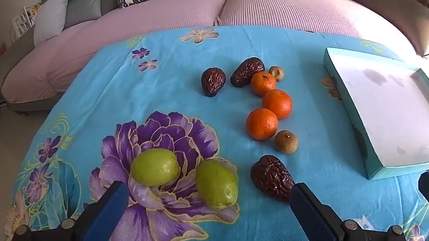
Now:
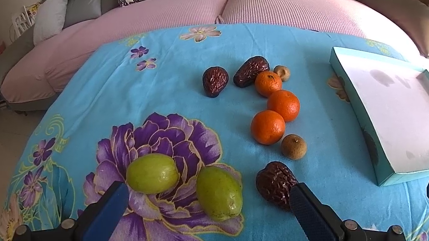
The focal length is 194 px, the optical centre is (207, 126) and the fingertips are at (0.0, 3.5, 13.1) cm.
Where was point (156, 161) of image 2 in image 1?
[159, 155]
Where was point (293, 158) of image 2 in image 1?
[286, 152]
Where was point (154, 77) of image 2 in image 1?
[156, 77]
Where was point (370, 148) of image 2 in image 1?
[360, 144]
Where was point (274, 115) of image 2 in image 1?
[268, 113]
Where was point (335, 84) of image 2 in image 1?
[328, 83]
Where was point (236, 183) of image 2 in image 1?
[232, 175]
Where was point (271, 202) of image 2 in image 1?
[265, 193]
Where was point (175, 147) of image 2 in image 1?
[175, 143]
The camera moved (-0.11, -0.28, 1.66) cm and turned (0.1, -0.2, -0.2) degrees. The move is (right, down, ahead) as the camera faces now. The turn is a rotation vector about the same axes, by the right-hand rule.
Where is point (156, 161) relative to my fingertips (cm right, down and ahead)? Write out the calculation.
Same point in image 1: (159, 155)
Lens distortion: small
Corrected for the turn = (159, 155) rotated by (-0.1, 0.2, 0.2) degrees = (160, 155)
Shift in y = 155 - 161 = -6 px, too small to triangulate
Depth by eye: about 17.0 cm
Right of the camera: about -4.6 cm
Down from the camera: about 3.2 cm
From the fingertips = (right, down, depth) - fingertips = (-4.6, 3.2, 17.0) - (0.0, 3.5, 13.1) = (-4.6, -0.3, 3.9) cm
Between the fingers? no
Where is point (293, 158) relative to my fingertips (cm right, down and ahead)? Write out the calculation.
Same point in image 1: (286, 152)
Lens distortion: small
Corrected for the turn = (286, 152) rotated by (-0.1, 0.2, 0.2) degrees = (287, 153)
Shift in x = 287 - 293 = -6 px, too small to triangulate
Depth by eye: about 17.4 cm
Right of the camera: about 8.4 cm
Down from the camera: about 3.2 cm
From the fingertips = (right, down, depth) - fingertips = (8.4, 3.2, 17.4) - (0.0, 3.5, 13.1) = (8.4, -0.3, 4.3) cm
Between the fingers? no
